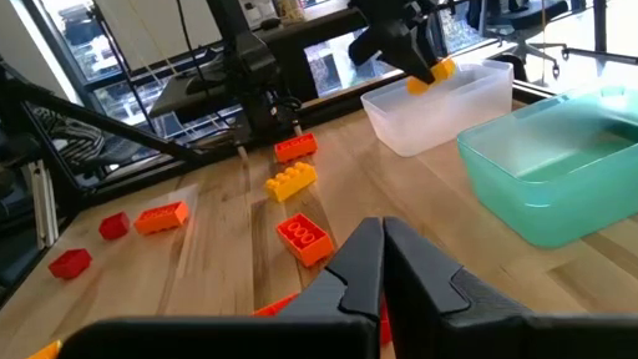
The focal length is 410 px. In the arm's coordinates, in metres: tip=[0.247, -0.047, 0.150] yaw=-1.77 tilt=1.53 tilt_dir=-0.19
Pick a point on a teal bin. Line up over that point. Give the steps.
Teal bin: at (588, 187)
Spot straight below the gripper: below the image
Error right in the image ≈ 0.140 m
Error up in the image ≈ 0.168 m
Image right, in the arm's axes = (cos(yaw), sin(yaw)) = (cos(-1.77), sin(-1.77)) = (-0.198, -0.980)
Image up, in the arm's axes = (-sin(yaw), cos(yaw)) = (0.980, -0.198)
Move = error right × image right + error up × image up = 0.140 × (-0.198, -0.980) + 0.168 × (0.980, -0.198) = (0.137, -0.170) m
Target = tip + move = (0.247, -0.047) + (0.137, -0.170) = (0.384, -0.217) m
Distance to move = √(0.137² + (-0.170)²) = 0.218 m
Lined up already (within 0.02 m)? 0.218 ≥ 0.02, so no
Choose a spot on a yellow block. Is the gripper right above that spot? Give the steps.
Yellow block: at (300, 176)
Spot straight below the gripper: below the image
Error right in the image ≈ -0.114 m
Error up in the image ≈ 0.394 m
Image right, in the arm's axes = (cos(yaw), sin(yaw)) = (cos(-1.77), sin(-1.77)) = (-0.198, -0.980)
Image up, in the arm's axes = (-sin(yaw), cos(yaw)) = (0.980, -0.198)
Move = error right × image right + error up × image up = -0.114 × (-0.198, -0.980) + 0.394 × (0.980, -0.198) = (0.409, 0.034) m
Target = tip + move = (0.247, -0.047) + (0.409, 0.034) = (0.656, -0.013) m
Distance to move = √(0.409² + 0.034²) = 0.410 m
Lined up (within 0.02 m)? 0.410 ≥ 0.02, so no
